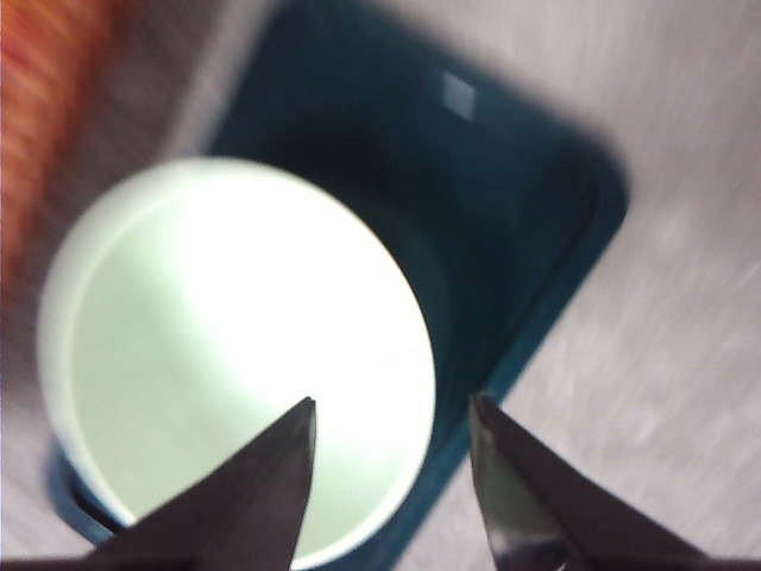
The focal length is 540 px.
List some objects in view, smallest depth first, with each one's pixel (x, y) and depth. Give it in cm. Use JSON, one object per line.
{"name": "orange brown object", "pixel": [54, 52], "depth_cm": 17.0}
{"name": "dark blue tray", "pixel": [494, 208], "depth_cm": 21.8}

